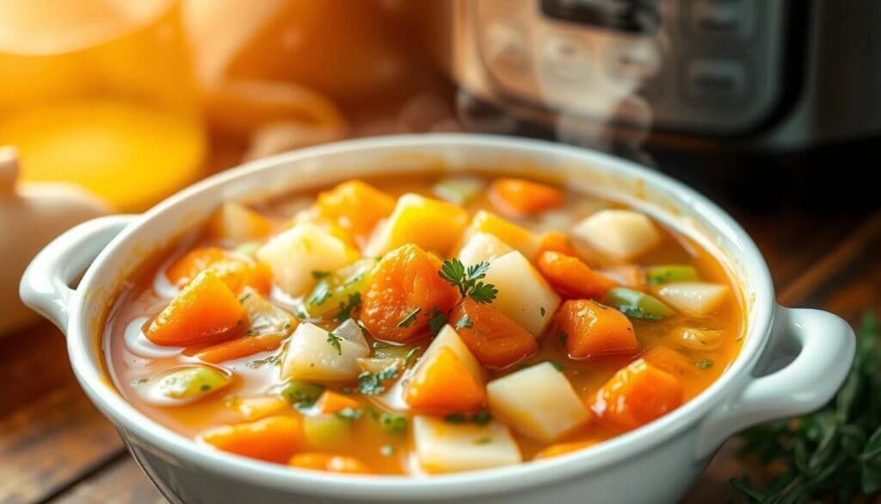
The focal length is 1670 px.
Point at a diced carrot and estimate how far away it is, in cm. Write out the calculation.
Pixel: (224, 269)
Opposite edges: (173, 264), (271, 276)
Apparent span = sqrt((271 - 173)**2 + (276 - 264)**2) = 99 px
Physical span ~ 3.0 cm
Distance from the camera = focal length * physical span / apparent span = 1670 * 3.0 / 99 = 50.6 cm
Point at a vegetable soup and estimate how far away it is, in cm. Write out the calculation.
Pixel: (420, 327)
Opposite edges: (103, 340), (737, 310)
Apparent span = sqrt((737 - 103)**2 + (340 - 310)**2) = 635 px
Physical span ~ 17.4 cm
Distance from the camera = focal length * physical span / apparent span = 1670 * 17.4 / 635 = 45.8 cm
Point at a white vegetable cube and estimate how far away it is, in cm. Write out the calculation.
Pixel: (463, 445)
Opposite edges: (413, 441), (519, 451)
Apparent span = sqrt((519 - 413)**2 + (451 - 441)**2) = 106 px
Physical span ~ 2.6 cm
Distance from the camera = focal length * physical span / apparent span = 1670 * 2.6 / 106 = 41.0 cm
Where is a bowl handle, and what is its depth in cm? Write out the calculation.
Pixel: (788, 381)
Opposite edges: (695, 455), (845, 322)
Apparent span = sqrt((845 - 695)**2 + (455 - 322)**2) = 200 px
Physical span ~ 5.0 cm
Distance from the camera = focal length * physical span / apparent span = 1670 * 5.0 / 200 = 41.8 cm
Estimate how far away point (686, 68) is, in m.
0.59
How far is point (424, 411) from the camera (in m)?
0.43
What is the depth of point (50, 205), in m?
0.58
